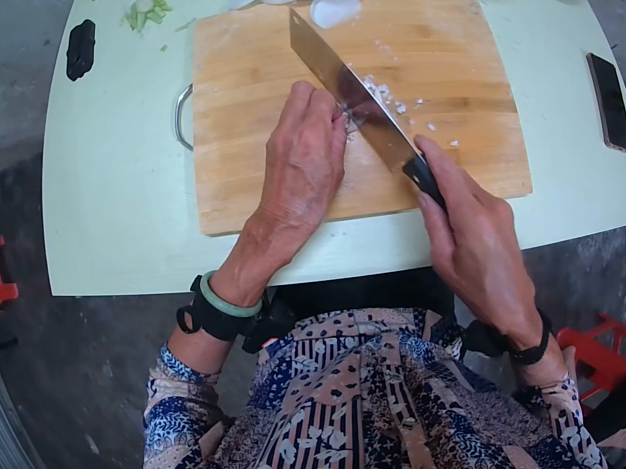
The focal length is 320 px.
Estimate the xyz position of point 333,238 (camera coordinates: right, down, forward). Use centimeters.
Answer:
(2.2, 0.5, 33.1)

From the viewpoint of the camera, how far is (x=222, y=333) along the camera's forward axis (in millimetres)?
295

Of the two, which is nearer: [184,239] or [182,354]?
[182,354]

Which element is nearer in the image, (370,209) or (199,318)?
(199,318)

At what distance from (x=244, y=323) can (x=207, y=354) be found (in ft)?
0.176

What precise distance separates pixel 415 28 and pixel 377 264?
28.2 cm

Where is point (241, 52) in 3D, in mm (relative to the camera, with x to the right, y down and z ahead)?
(-80, -202, 300)

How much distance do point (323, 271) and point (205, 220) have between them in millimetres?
135

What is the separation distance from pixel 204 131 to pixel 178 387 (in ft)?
0.907

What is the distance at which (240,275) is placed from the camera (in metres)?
0.275

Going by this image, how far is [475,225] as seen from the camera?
0.630 ft

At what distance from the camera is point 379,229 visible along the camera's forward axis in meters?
0.333

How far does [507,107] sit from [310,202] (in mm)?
268

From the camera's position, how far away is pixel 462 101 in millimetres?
301

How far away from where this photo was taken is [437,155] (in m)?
0.221

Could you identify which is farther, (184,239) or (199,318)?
(184,239)

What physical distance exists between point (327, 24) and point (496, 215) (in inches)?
10.89

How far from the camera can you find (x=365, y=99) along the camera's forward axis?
0.301 metres

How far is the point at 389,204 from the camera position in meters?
0.319

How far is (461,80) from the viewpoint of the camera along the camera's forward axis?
30.1 cm

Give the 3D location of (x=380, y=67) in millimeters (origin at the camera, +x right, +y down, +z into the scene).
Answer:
(74, -185, 307)
